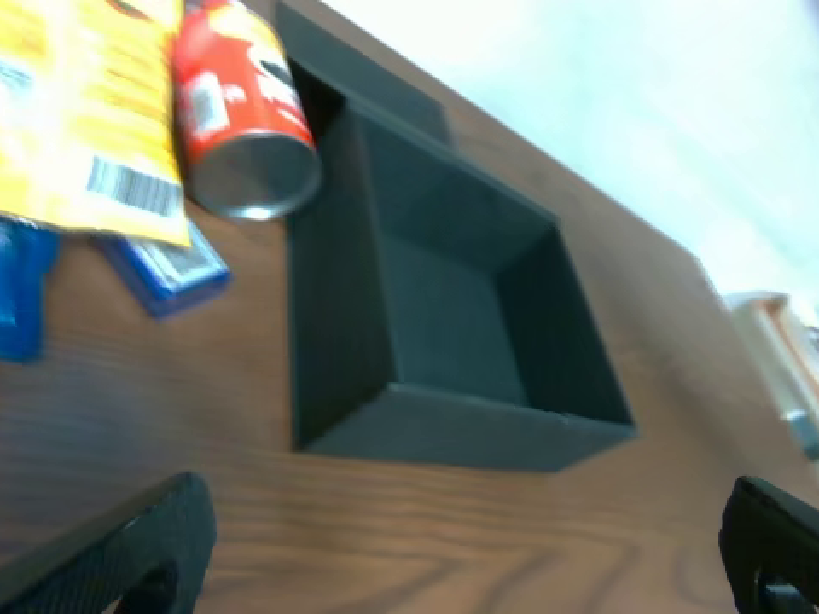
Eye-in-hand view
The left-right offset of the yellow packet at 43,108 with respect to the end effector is 16 centimeters left.
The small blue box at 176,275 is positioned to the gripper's left.
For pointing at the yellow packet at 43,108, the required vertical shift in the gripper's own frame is up.
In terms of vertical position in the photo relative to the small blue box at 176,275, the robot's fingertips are further down.
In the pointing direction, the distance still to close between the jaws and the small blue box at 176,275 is 16 centimeters.
